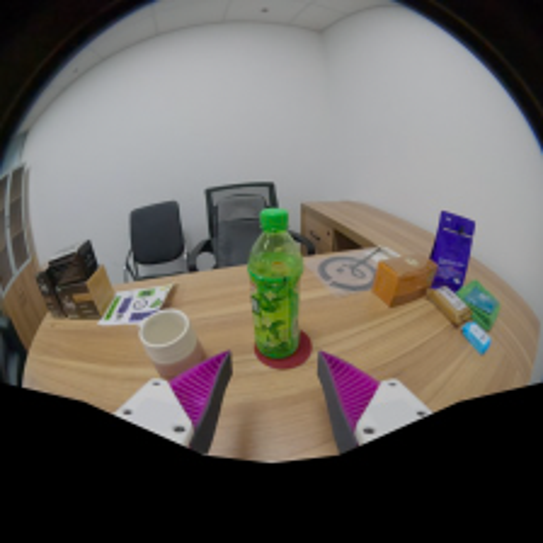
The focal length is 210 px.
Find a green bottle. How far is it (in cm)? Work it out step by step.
Location: (277, 287)
Edges: (250, 282), (299, 282)
Span in pixels = 299 − 250 = 49 px
True span ≈ 5.2 cm
Depth = focal length × true span / span in pixels = 210 × 5.2 / 49 = 22.3 cm
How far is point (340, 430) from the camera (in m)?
0.072
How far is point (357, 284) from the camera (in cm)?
44.5
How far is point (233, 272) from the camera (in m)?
0.524
